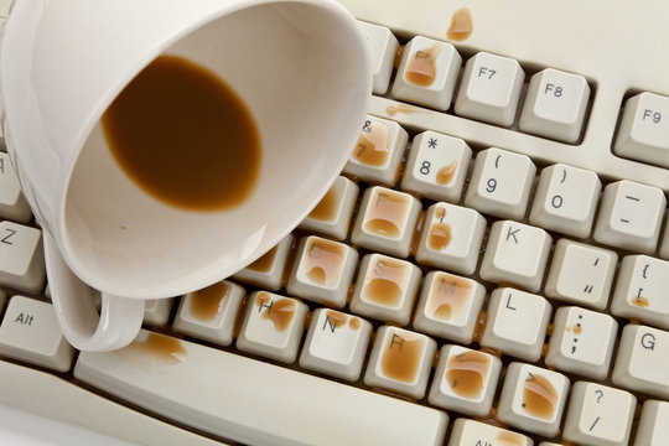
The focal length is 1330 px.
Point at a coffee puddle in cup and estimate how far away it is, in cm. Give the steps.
Position in the image: (185, 136)
Edges: (126, 86), (249, 195)
Size in pixels = sqrt((249 - 126)**2 + (195 - 86)**2) = 164 px
True size ~ 4.2 cm
Depth = focal length * true size / size in pixels = 1330 * 4.2 / 164 = 34.1 cm
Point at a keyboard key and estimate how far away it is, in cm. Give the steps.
Position in the image: (555, 105)
Edges: (544, 135), (568, 73)
Size in pixels = sqrt((568 - 544)**2 + (135 - 73)**2) = 66 px
True size ~ 1.8 cm
Depth = focal length * true size / size in pixels = 1330 * 1.8 / 66 = 36.3 cm
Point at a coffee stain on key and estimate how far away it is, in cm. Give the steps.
Position in the image: (156, 349)
Edges: (120, 349), (186, 352)
Size in pixels = sqrt((186 - 120)**2 + (352 - 349)**2) = 66 px
True size ~ 1.8 cm
Depth = focal length * true size / size in pixels = 1330 * 1.8 / 66 = 36.3 cm
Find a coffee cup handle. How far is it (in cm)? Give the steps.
Position in the image: (86, 311)
Edges: (42, 232), (126, 345)
Size in pixels = sqrt((126 - 42)**2 + (345 - 232)**2) = 141 px
True size ~ 3.7 cm
Depth = focal length * true size / size in pixels = 1330 * 3.7 / 141 = 34.9 cm
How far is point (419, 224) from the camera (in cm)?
37.3
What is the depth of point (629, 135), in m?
0.369
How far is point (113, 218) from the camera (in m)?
0.331
